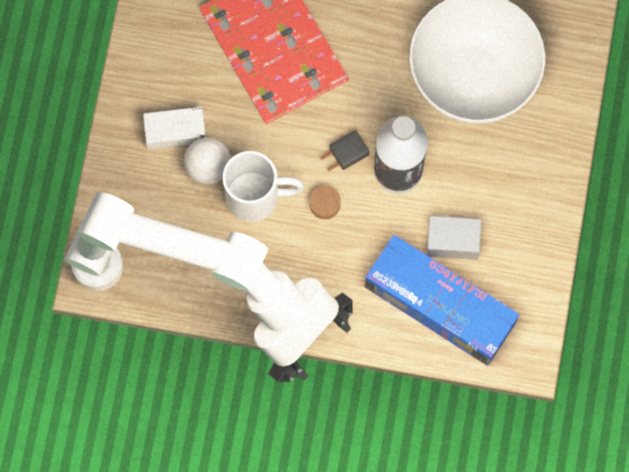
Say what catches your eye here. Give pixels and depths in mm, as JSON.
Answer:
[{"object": "box", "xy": [174, 127], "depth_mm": 3281}, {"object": "book", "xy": [274, 52], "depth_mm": 3328}]

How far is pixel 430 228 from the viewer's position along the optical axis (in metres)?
3.230

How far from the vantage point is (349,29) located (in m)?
3.348

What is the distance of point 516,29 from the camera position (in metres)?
3.311

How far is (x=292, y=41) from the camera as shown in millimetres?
3332

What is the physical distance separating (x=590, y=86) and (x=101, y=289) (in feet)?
2.439

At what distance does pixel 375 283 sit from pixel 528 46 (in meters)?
0.410

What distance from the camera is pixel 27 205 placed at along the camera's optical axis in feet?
13.307

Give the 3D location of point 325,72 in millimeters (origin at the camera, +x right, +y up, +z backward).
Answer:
(16, 230, -3321)

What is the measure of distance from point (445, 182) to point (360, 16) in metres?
0.272

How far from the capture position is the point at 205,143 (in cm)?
324.7

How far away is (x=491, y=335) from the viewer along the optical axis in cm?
317.3

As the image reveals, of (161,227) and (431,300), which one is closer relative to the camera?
(161,227)

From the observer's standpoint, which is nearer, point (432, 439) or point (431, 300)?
point (431, 300)

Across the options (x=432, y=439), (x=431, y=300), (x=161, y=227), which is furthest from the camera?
(x=432, y=439)

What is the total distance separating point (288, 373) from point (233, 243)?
236mm

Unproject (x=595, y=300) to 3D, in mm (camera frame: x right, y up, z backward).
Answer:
(478, -110, -4015)

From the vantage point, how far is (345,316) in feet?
10.202
